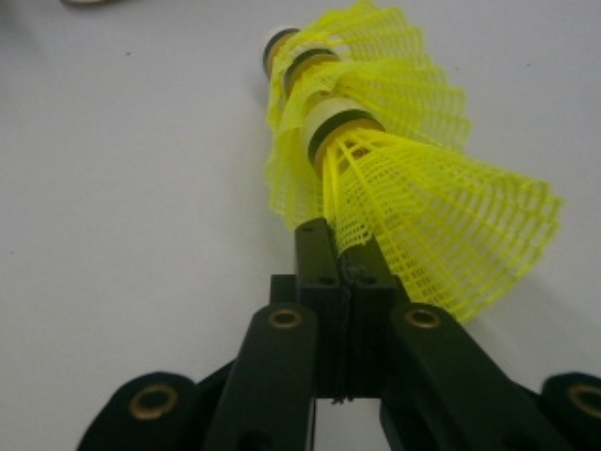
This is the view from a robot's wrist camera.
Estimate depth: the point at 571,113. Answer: 7.2 inches
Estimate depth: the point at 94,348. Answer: 5.2 inches
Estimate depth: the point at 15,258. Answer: 5.9 inches
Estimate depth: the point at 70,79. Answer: 8.3 inches
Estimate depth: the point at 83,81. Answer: 8.2 inches
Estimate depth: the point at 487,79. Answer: 7.8 inches
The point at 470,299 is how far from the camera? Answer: 4.7 inches
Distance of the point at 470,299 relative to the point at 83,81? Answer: 8.2 inches
